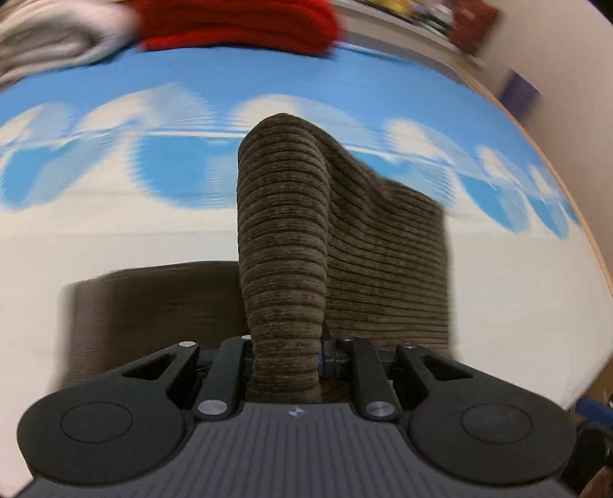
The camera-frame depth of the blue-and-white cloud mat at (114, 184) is 31.2 centimetres.
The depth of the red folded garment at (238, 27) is 58.0 centimetres.
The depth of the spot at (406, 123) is 57.7 centimetres.
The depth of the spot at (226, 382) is 7.2 centimetres.
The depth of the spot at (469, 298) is 35.5 centimetres.
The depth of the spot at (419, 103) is 67.2 centimetres.
